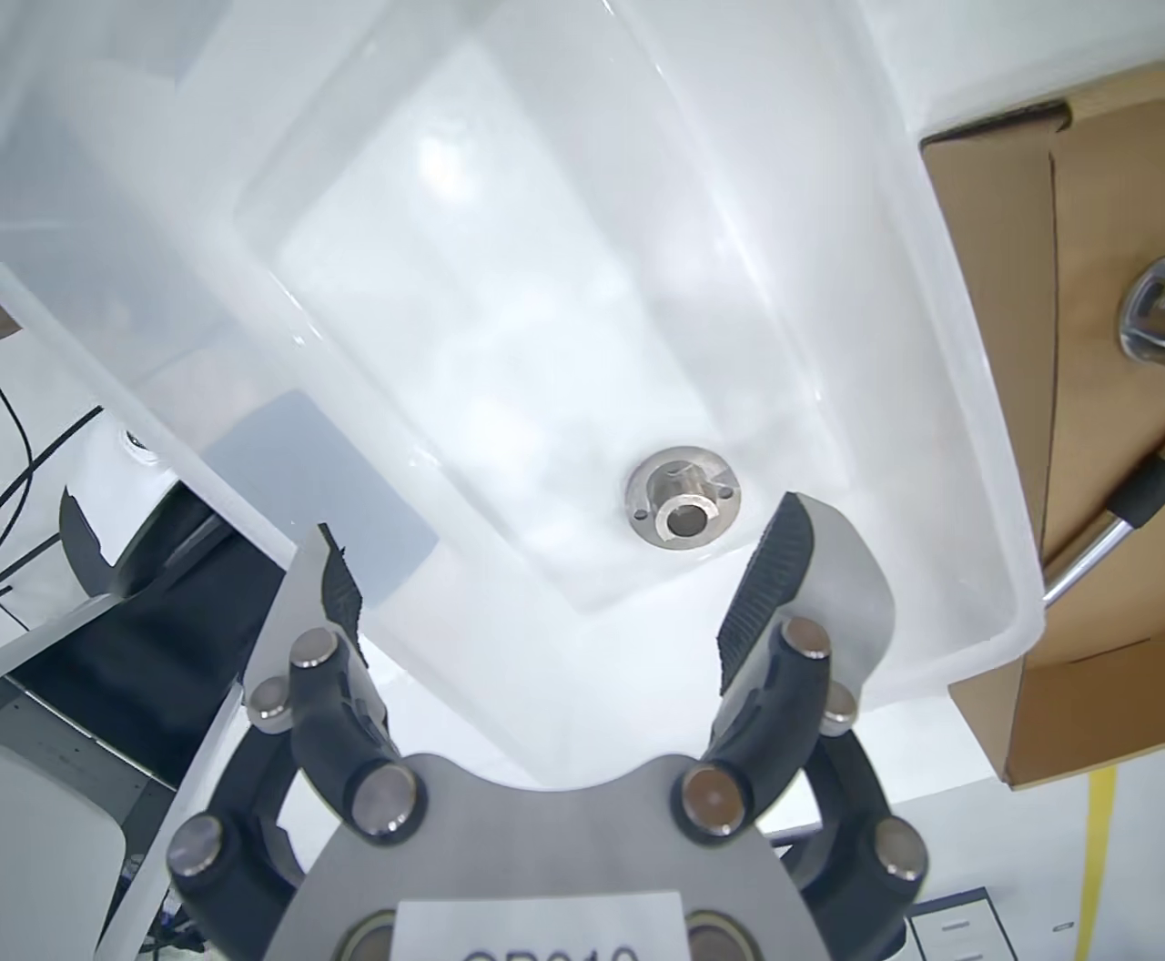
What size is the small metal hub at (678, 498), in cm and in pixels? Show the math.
Physical size ≈ 5.6 cm
Edges: (625, 498), (740, 498)
Apparent size = 740 - 625 = 115 px
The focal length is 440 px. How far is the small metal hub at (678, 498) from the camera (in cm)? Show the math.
Depth = focal length * physical size / apparent size = 440 * 5.6 / 115 = 21.4 cm
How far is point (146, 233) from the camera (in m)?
0.174
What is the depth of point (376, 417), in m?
0.210
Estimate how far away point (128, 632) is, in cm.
47.9
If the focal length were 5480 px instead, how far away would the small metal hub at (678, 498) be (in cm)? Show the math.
Depth = focal length * physical size / apparent size = 5480 * 5.6 / 115 = 266.9 cm
